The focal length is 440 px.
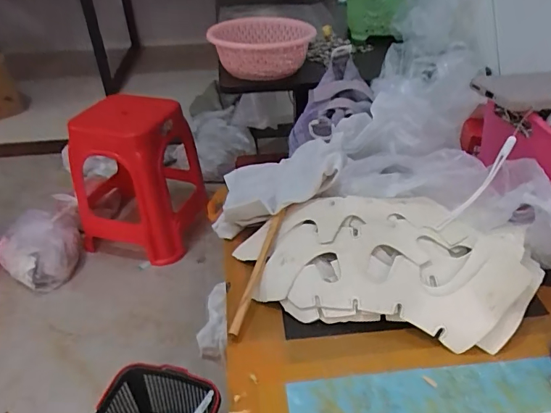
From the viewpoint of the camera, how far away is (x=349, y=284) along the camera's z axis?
406 millimetres

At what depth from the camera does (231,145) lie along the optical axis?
198.3 centimetres

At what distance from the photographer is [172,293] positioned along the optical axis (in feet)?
4.666

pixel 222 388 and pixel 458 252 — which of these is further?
pixel 222 388

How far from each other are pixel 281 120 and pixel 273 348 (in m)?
1.898

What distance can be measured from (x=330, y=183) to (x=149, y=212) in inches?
44.87

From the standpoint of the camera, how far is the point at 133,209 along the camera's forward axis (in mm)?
1752

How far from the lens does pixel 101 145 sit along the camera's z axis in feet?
4.440

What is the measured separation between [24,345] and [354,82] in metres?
1.172

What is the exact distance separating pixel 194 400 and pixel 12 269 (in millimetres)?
818

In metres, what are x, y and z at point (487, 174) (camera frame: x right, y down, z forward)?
(0.220, -0.033, 0.450)

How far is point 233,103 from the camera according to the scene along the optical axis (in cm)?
205.0

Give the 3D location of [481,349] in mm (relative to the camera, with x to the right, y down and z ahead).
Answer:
(175, 122, 370)

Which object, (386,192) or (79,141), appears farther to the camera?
(79,141)

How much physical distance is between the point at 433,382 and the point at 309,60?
0.853 meters

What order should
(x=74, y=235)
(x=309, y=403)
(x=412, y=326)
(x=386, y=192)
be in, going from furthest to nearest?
(x=74, y=235) → (x=386, y=192) → (x=412, y=326) → (x=309, y=403)

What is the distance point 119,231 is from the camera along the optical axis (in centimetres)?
152.2

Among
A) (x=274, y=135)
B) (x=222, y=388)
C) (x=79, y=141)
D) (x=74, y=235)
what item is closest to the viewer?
(x=222, y=388)

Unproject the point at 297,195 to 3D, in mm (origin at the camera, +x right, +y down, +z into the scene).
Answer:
(25, -12, 499)

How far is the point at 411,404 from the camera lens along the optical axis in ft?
1.094

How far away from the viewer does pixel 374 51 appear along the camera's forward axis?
3.402 feet

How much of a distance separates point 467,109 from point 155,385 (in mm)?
897

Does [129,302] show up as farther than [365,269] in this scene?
Yes
